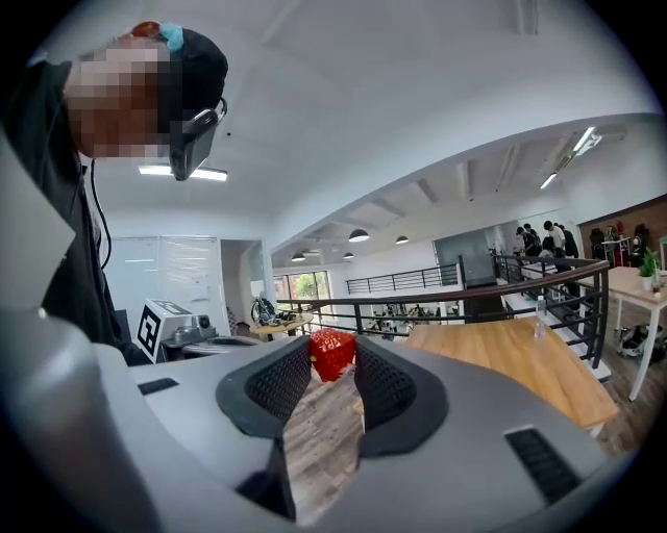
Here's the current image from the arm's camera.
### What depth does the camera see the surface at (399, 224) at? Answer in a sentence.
The camera is separated from the surface at (399, 224) by 19.4 feet.

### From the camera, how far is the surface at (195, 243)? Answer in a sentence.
The estimated depth of the surface at (195, 243) from the camera is 7.1 feet.

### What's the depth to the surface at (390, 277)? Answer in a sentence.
From the lens, the surface at (390, 277) is about 21.4 feet away.

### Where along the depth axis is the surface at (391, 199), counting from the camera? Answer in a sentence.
The z-distance from the camera to the surface at (391, 199) is 14.8 feet.

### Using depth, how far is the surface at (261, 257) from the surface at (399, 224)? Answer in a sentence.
The distance separating the surface at (261, 257) and the surface at (399, 224) is roughly 17.3 feet.

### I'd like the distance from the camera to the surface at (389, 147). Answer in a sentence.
The camera is separated from the surface at (389, 147) by 4.3 feet.

